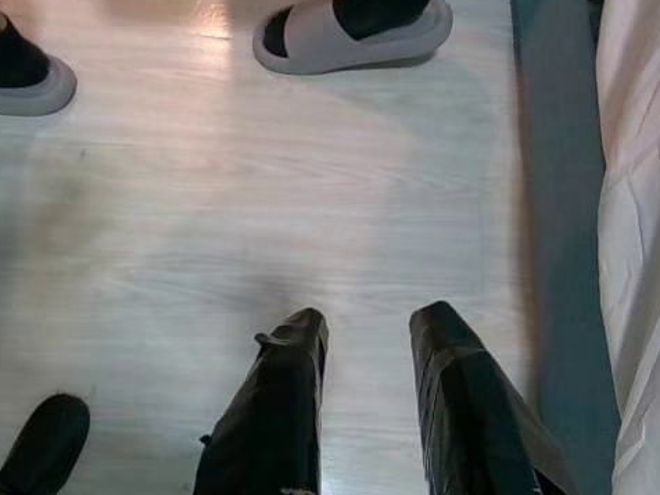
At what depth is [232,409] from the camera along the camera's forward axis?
82mm

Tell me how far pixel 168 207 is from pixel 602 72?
0.493m

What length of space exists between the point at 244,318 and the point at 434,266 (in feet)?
0.792

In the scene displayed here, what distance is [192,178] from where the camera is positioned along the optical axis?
69.5cm

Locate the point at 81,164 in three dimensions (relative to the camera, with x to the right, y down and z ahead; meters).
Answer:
(-0.304, -0.102, 0.680)

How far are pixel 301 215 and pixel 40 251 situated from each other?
310 mm

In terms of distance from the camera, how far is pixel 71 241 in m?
0.654

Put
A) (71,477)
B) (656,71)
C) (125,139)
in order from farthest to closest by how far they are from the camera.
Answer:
(125,139) → (71,477) → (656,71)

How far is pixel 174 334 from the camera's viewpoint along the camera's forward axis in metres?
0.639

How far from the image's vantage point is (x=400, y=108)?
0.768 meters

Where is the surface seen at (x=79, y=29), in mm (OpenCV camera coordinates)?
(-330, -287, 737)

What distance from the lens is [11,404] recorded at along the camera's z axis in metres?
0.603

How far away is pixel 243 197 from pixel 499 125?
0.367 m

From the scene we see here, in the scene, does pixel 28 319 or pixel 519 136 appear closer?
pixel 28 319

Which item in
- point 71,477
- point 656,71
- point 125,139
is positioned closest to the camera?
point 656,71

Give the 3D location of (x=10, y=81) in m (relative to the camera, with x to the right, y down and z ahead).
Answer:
(-0.376, -0.195, 0.652)

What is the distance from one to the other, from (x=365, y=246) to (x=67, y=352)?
0.368 metres

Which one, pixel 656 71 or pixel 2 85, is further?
pixel 2 85

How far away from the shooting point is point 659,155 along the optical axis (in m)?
0.469

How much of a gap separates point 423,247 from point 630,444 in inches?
12.81

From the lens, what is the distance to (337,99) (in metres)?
0.759

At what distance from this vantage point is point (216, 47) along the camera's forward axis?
0.757m

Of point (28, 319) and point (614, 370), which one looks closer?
point (614, 370)
